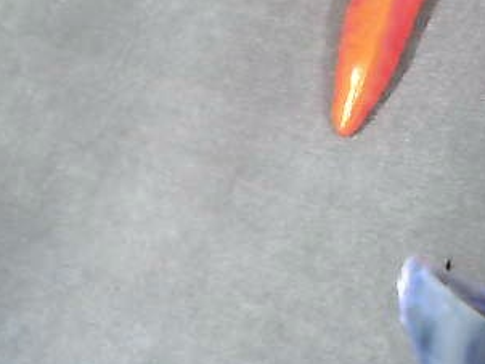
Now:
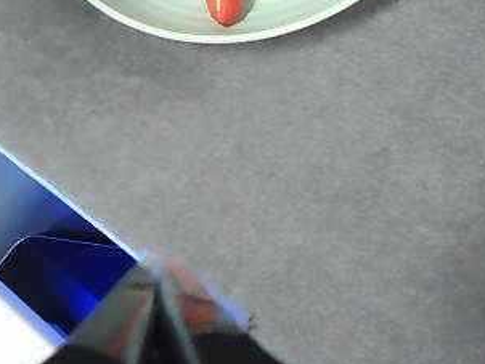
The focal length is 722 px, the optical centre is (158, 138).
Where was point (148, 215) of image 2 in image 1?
[21, 353]
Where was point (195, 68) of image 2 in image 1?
[41, 212]
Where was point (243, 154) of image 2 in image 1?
[91, 277]
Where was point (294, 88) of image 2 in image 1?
[124, 210]
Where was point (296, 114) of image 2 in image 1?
[128, 232]
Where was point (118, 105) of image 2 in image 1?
out of view
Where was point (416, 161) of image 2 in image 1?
[230, 247]
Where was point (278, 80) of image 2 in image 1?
[110, 206]
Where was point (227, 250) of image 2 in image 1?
out of view
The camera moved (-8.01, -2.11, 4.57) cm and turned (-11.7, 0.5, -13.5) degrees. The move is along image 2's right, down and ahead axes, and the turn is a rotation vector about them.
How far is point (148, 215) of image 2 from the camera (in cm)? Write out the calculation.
In image 1: (21, 353)
Lens distortion: small
Without the rotation = (21, 353) rotated by (11.7, -0.5, 13.5) degrees = (-9, 164)
Shift in x = -9 - 148 = -157 px
Pixels from centre = -9 - 158 = -167 px
Depth = (focal length · move right - pixels from centre · move ahead) / shift = (722 · (-8.01) - (-167) · 4.57) / (-157) = (-5783.22 - (-763.19)) / (-157) = -5020.03 / (-157) = 32.0 cm
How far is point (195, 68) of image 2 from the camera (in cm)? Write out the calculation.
In image 1: (41, 212)
Lens distortion: small
Without the rotation = (41, 212) rotated by (11.7, -0.5, 13.5) degrees = (37, 35)
Shift in x = 37 - 195 = -158 px
Pixels from centre = 37 - 158 = -121 px
Depth = (focal length · move right - pixels from centre · move ahead) / shift = (722 · (-8.01) - (-121) · 4.57) / (-158) = (-5783.22 - (-552.97)) / (-158) = -5230.25 / (-158) = 33.1 cm
